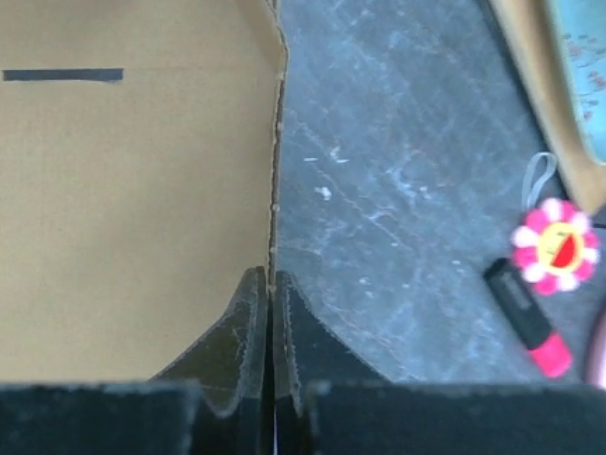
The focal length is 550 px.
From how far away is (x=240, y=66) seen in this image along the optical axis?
7.50 inches

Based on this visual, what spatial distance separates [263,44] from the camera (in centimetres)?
18.7

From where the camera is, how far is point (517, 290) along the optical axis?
0.403 m

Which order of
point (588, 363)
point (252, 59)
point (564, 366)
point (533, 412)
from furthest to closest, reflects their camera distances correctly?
point (588, 363) → point (564, 366) → point (252, 59) → point (533, 412)

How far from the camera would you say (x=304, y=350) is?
91mm

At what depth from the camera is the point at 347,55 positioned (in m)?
0.334

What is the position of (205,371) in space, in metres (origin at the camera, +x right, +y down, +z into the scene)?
(-0.015, 0.021, 0.082)

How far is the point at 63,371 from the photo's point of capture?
8.89 inches

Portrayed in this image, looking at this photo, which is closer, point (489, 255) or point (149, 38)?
point (149, 38)

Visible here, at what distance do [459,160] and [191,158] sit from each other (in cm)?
23.7

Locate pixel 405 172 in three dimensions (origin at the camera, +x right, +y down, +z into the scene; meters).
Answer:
(0.067, -0.036, 0.363)

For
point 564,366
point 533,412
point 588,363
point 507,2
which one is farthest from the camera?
point 588,363

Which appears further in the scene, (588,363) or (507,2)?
(588,363)

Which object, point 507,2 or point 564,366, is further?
point 564,366

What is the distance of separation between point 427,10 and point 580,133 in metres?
0.139

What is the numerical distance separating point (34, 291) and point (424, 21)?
11.15 inches

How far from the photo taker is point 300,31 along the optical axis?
318mm

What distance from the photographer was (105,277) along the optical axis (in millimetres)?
215

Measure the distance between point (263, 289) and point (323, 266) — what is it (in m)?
0.218

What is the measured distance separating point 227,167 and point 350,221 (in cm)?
16.5

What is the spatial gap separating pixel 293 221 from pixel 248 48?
0.505 ft

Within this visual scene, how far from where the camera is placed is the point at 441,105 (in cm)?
37.0

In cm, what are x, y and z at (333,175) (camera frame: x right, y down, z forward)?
(1.9, -3.2, 33.9)
